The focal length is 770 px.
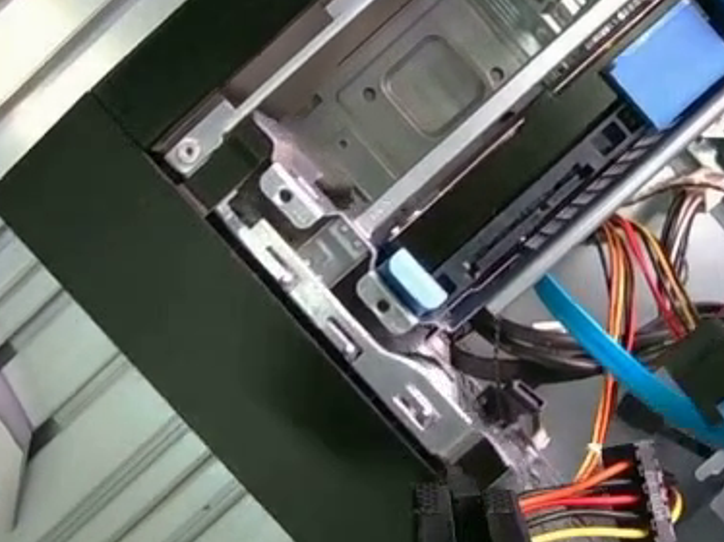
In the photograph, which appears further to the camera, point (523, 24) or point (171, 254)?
point (523, 24)

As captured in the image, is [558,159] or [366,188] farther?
[366,188]

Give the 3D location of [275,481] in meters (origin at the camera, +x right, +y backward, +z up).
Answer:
(-0.020, -0.182, -0.048)

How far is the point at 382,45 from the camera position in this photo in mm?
334

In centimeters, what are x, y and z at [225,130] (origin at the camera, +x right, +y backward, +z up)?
(-3.2, -17.9, 3.3)

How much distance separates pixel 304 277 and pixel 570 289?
0.190m

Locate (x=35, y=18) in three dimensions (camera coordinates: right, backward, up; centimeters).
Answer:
(-14.9, -35.2, 11.6)

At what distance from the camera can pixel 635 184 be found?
19.3cm

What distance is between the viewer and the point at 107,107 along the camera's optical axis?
175 millimetres

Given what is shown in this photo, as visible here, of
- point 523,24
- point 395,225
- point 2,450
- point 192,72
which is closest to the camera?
point 192,72

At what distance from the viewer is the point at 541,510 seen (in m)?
0.169

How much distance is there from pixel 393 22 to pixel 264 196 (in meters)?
0.174

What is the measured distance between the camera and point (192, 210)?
0.579 feet

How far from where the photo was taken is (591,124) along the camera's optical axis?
0.610 feet

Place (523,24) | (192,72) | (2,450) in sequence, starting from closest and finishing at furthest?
(192,72), (523,24), (2,450)

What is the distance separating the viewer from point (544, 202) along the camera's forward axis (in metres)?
0.189

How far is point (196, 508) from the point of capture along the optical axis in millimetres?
369

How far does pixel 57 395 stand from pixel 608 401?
25.1 cm

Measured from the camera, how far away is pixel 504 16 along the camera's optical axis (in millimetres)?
329

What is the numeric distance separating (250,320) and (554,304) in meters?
0.103

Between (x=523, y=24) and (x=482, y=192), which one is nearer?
(x=482, y=192)

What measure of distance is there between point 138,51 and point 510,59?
201 millimetres

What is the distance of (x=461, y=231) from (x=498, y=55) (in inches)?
6.60
